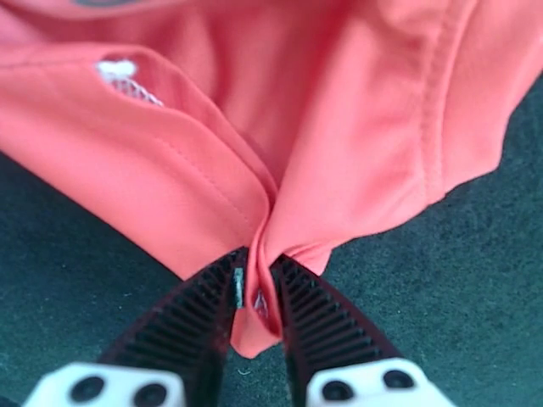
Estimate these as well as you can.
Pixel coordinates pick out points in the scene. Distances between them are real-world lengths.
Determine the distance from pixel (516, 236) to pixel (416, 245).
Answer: Approximately 3.2 cm.
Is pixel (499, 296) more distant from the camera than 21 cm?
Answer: No.
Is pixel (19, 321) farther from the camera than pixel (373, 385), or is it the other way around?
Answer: Pixel (19, 321).
